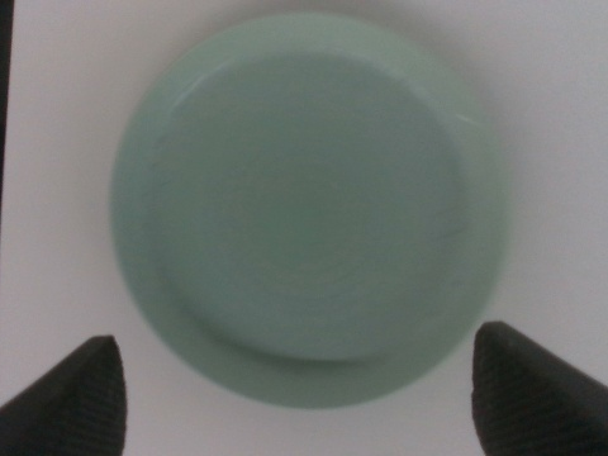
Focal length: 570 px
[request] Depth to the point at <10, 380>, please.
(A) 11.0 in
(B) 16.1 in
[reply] (A)
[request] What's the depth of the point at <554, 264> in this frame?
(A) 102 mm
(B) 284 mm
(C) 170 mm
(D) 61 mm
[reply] (B)
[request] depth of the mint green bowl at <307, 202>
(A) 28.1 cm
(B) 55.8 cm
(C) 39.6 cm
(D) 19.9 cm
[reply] (A)
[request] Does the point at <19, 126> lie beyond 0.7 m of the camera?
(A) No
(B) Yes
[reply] (A)
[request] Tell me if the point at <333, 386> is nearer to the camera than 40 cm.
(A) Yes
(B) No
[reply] (A)
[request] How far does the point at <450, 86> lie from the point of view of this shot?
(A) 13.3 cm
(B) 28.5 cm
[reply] (B)
